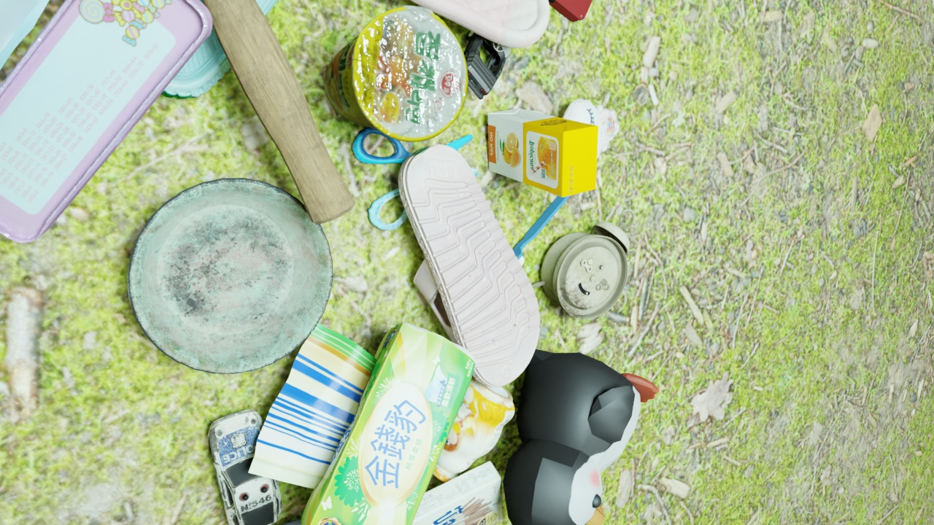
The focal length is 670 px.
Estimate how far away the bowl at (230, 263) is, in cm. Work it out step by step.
Edges: (127, 275), (332, 275)
True size parallel to the image plane ≈ 16.7 cm
Apparent size = 332 - 127 = 205 px
Distance = focal length * true size / apparent size = 670 * 16.7 / 205 = 54.6 cm
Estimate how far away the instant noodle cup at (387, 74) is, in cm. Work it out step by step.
Edges: (323, 74), (467, 74)
True size parallel to the image plane ≈ 11.8 cm
Apparent size = 467 - 323 = 144 px
Distance = focal length * true size / apparent size = 670 * 11.8 / 144 = 54.9 cm
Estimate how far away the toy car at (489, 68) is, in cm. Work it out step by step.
Edges: (501, 45), (478, 98)
True size parallel to the image plane ≈ 5.4 cm
Apparent size = sqrt((501 - 478)^2 + (98 - 45)^2) = 58 px
Distance = focal length * true size / apparent size = 670 * 5.4 / 58 = 62.4 cm
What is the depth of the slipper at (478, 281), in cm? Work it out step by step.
Edges: (413, 155), (521, 374)
True size parallel to the image plane ≈ 23.7 cm
Apparent size = sqrt((521 - 413)^2 + (374 - 155)^2) = 244 px
Distance = focal length * true size / apparent size = 670 * 23.7 / 244 = 65.1 cm
